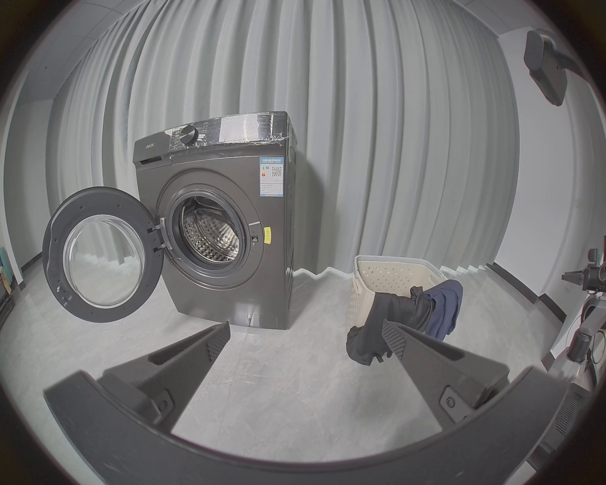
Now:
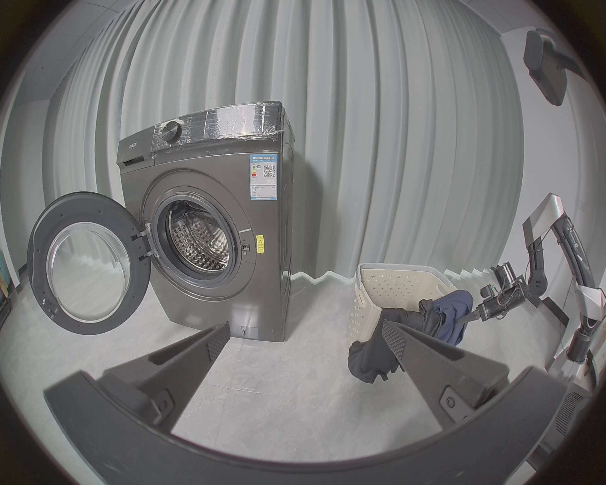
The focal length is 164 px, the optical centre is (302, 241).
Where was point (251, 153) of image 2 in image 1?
[261, 156]
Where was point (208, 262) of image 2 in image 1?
[216, 256]
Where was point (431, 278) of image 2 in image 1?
[424, 269]
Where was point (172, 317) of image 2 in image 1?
[180, 308]
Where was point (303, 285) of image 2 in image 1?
[305, 280]
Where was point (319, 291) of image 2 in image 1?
[320, 285]
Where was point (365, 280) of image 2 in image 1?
[361, 271]
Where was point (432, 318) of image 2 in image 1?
[423, 304]
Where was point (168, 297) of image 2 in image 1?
[178, 288]
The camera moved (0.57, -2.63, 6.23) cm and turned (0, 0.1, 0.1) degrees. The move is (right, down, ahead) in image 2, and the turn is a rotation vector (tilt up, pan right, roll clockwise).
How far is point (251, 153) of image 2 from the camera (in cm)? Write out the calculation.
Match in image 1: (261, 156)
Lens distortion: too large to triangulate
Depth by eye ~ 34.6 cm
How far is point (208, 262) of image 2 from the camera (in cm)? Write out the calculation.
Match in image 1: (216, 256)
Lens distortion: too large to triangulate
Depth by eye ~ 65.0 cm
